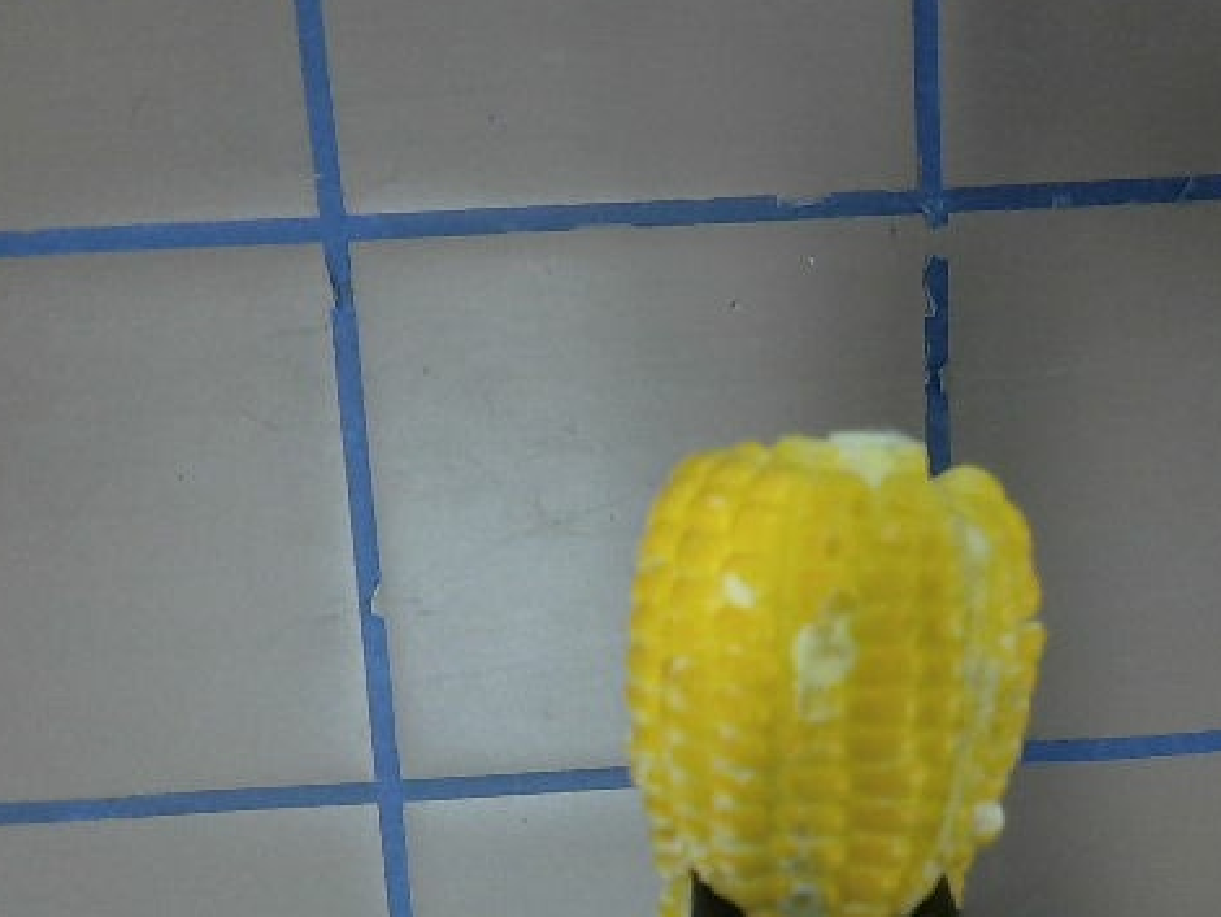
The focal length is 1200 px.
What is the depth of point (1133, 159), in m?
0.485
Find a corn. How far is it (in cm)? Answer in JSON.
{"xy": [837, 640], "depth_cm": 14.0}
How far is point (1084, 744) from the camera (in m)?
0.532
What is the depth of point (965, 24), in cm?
47.2
